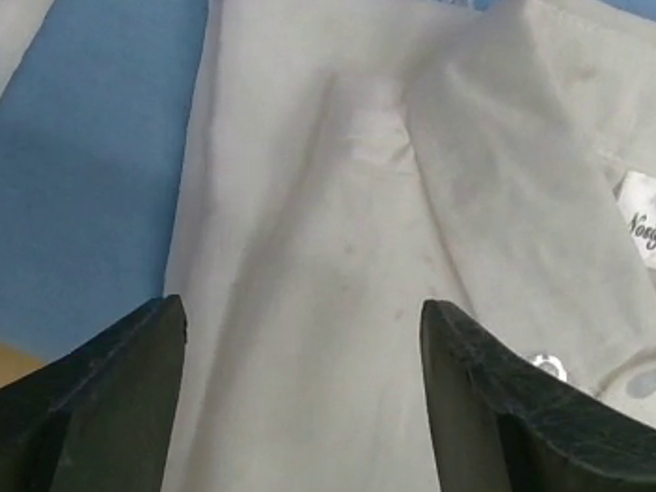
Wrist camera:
What's the forward offset of the white cloth at 396,150 from the fingertips along the tool axis? (in centimetres) Answer: 5.5 cm
Follow the gripper's pointing line: does it get within 4 cm of the white cloth at 396,150? Reply YES or NO. Answer: YES
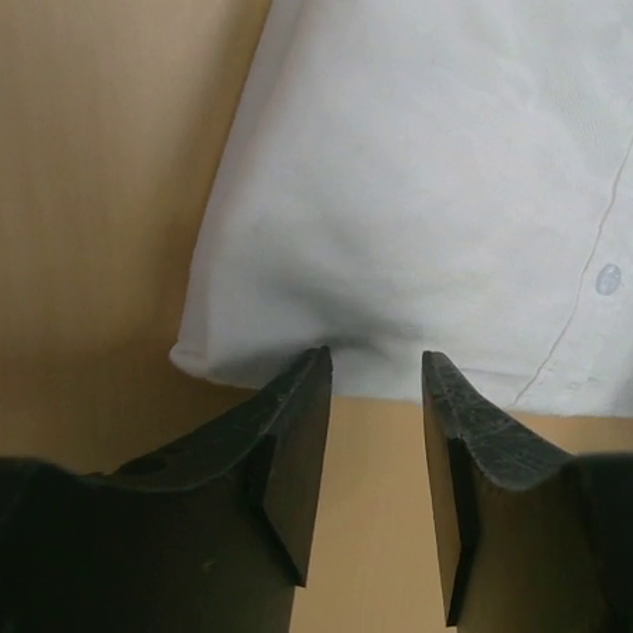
What's the forward offset of the pale button at 611,275 from the fingertips along the tool axis? (in centimetres) Answer: 6.3 cm
Follow the gripper's pointing line: does it get within 2.2 cm of the white cloth at 507,162? Reply YES or NO. Answer: NO
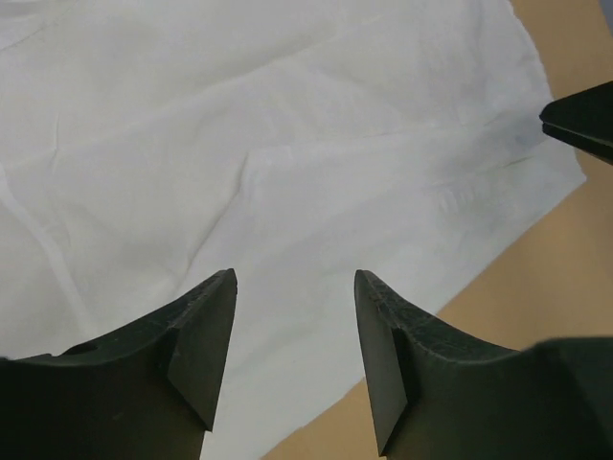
What's the forward offset of the white cloth at 297,144 from the fingertips along the tool axis? (in centimetres) Answer: 17.4 cm
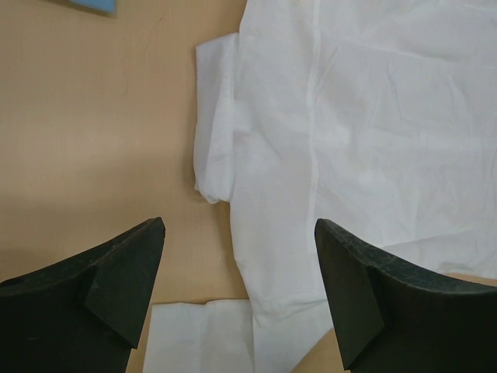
What's the forward offset of the white cloth at 347,112 from the fingertips along the tool axis? (in centimetres) Answer: 23.3 cm
